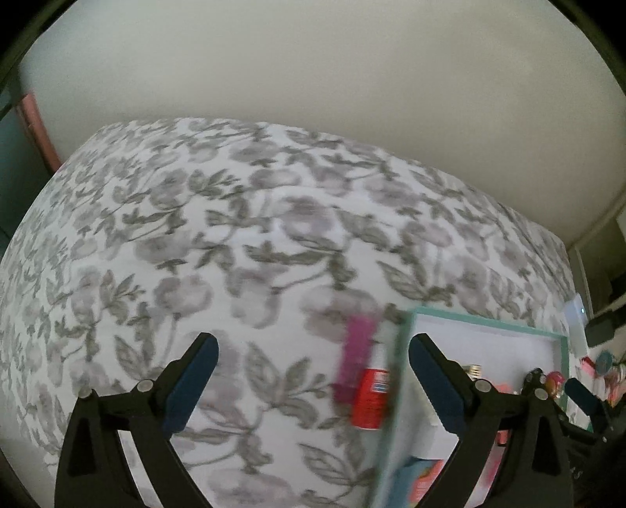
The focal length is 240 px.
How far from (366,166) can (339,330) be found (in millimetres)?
243

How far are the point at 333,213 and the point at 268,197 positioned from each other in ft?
0.27

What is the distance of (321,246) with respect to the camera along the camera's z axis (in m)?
0.26

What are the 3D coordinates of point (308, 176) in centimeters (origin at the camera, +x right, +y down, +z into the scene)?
(-0.4, -12.4, 30.7)

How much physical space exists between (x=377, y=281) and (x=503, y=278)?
0.601 ft

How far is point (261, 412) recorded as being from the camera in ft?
0.58

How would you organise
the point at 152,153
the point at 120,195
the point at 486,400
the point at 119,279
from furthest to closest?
the point at 152,153 → the point at 120,195 → the point at 119,279 → the point at 486,400

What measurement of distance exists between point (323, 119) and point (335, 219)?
24.1 cm

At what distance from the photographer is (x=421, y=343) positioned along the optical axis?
3.84 inches

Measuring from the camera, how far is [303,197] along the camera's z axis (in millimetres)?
285

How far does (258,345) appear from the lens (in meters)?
0.20

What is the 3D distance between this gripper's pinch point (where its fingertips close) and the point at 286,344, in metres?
0.09

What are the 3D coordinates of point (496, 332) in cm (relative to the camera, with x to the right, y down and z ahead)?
(21.4, 7.5, 21.3)

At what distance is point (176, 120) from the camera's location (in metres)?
0.39

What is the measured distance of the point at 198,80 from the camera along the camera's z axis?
336 millimetres

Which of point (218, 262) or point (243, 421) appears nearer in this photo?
point (243, 421)

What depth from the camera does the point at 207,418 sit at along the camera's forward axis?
167 millimetres

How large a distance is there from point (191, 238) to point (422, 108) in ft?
1.30

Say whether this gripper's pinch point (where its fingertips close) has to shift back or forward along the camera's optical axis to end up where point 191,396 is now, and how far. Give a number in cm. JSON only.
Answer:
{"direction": "back", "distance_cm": 5.5}

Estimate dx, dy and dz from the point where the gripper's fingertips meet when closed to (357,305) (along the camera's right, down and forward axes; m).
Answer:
(0.044, 0.001, 0.097)

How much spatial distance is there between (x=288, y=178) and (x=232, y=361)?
23.2 centimetres

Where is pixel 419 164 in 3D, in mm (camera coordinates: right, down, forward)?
(179, -174, 347)

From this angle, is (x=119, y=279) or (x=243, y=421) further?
(x=119, y=279)

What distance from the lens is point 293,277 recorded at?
23.7 cm

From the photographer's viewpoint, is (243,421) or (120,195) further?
(120,195)

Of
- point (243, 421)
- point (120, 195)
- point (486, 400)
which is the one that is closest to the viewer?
point (486, 400)

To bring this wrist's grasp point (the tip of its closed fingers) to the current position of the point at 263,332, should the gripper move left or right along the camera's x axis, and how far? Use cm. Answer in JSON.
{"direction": "left", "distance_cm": 4.3}
